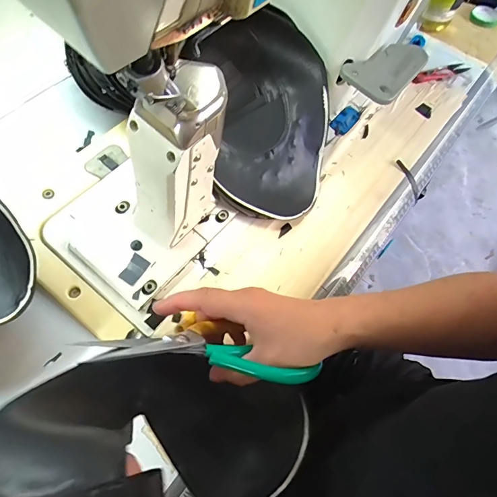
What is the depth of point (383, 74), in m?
0.450
